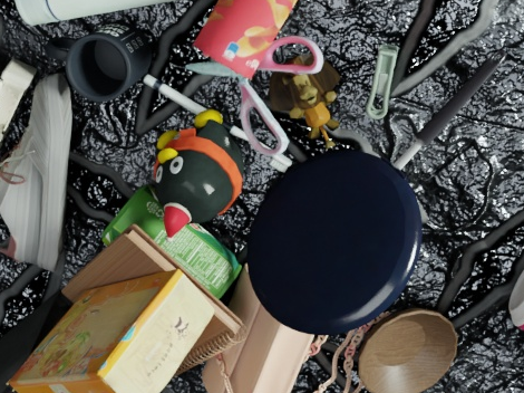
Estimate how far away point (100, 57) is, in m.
1.056
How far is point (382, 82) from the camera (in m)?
1.039
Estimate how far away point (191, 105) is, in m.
1.112
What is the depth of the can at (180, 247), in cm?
114.1
